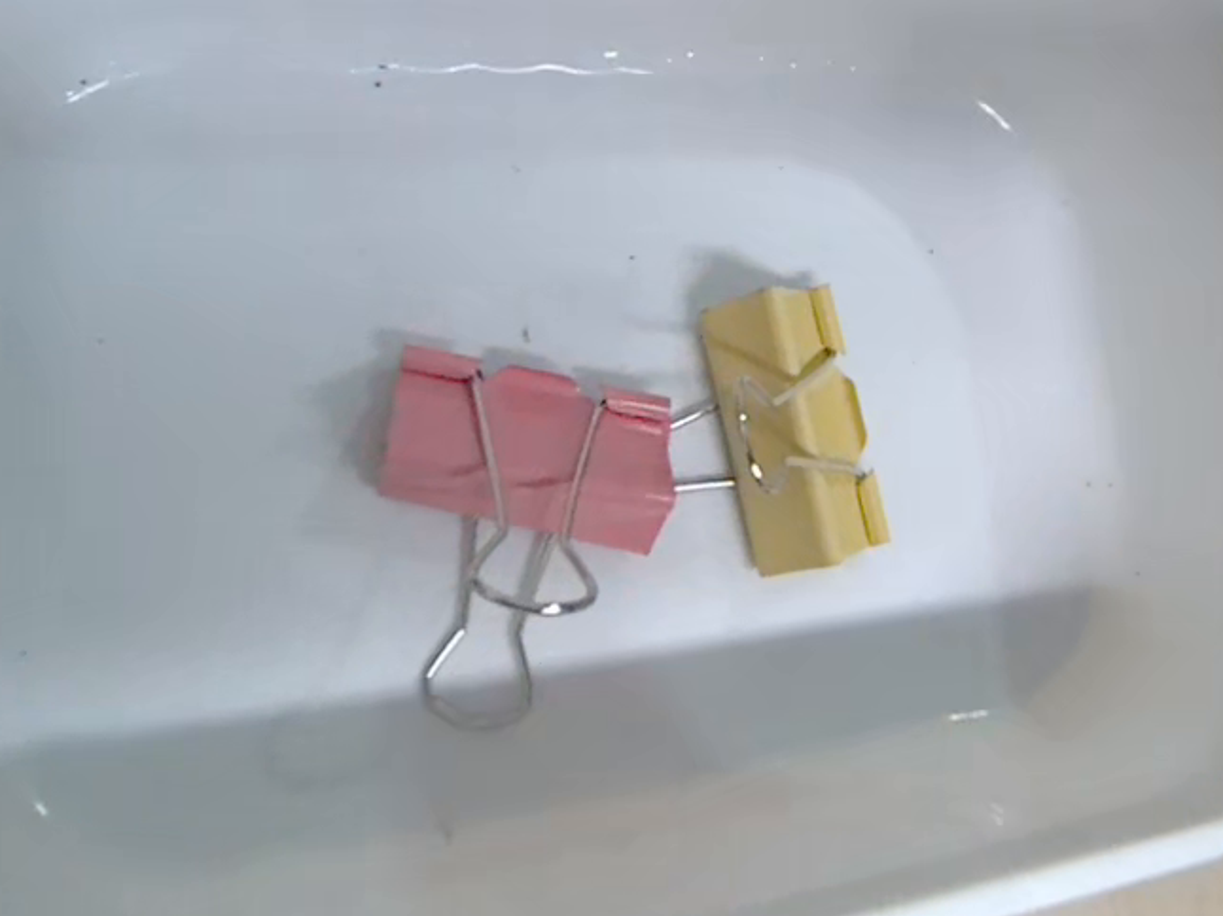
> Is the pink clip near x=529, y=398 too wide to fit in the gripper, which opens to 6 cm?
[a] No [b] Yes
[a]
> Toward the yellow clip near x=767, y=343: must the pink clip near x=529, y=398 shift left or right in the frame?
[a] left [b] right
[b]
